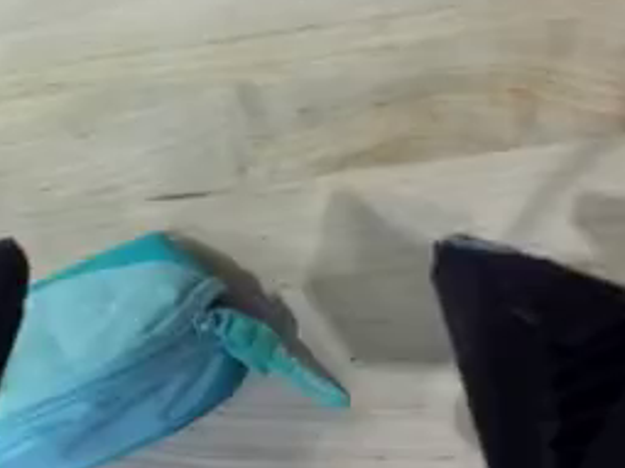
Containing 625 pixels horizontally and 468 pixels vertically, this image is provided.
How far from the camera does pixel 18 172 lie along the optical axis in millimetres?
421

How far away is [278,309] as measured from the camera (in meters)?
0.377

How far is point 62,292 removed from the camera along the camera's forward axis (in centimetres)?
36.7

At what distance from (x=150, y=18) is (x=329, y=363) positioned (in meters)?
0.172

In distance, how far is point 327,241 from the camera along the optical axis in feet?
1.215

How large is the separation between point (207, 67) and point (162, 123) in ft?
0.106

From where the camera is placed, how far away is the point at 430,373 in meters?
0.358

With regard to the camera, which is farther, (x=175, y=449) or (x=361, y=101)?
(x=175, y=449)

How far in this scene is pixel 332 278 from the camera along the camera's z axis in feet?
1.213

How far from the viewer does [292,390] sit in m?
0.375

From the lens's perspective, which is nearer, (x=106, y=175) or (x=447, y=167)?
(x=447, y=167)

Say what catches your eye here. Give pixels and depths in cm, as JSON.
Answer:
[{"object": "bag", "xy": [104, 371], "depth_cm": 33.6}]

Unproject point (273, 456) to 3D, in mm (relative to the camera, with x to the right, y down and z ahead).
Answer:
(-17, 93, 379)

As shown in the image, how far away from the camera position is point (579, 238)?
339 millimetres

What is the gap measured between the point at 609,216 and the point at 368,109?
3.90 inches

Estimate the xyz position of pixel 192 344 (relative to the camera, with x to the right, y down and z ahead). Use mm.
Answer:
(-48, 43, 351)

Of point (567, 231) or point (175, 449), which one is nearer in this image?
point (567, 231)

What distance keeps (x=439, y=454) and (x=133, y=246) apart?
0.150 m
